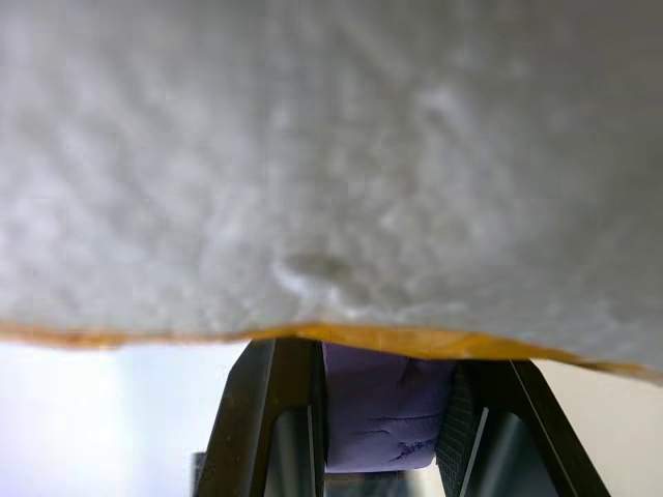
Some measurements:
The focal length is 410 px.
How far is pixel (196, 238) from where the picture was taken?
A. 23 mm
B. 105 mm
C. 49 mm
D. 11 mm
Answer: C. 49 mm
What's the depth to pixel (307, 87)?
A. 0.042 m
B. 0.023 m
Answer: A. 0.042 m
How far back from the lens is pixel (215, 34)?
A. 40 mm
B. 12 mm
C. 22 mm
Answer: A. 40 mm
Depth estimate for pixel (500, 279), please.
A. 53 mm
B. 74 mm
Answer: A. 53 mm
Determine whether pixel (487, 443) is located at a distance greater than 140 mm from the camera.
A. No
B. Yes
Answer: A. No
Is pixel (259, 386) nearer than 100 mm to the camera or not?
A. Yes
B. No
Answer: A. Yes
